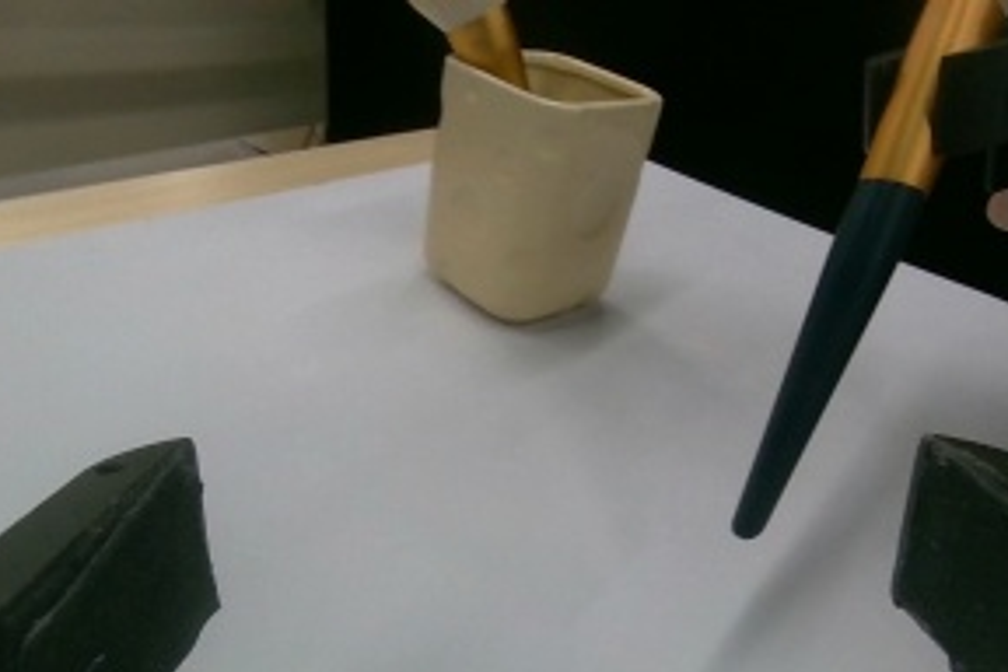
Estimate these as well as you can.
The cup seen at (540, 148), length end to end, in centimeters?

13.7 cm

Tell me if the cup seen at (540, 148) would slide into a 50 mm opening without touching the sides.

no

